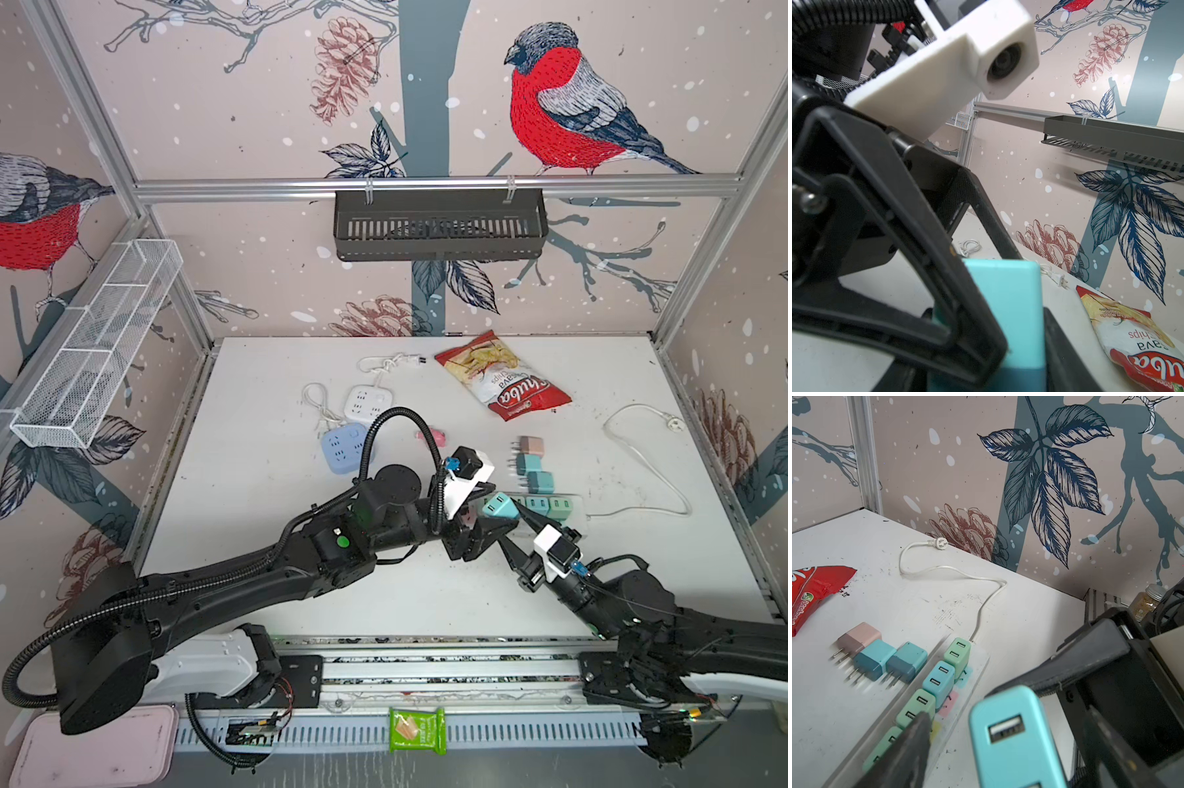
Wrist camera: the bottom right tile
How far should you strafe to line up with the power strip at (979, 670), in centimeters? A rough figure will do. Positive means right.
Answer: -4
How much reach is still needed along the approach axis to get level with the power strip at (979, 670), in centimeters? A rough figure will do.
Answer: 20
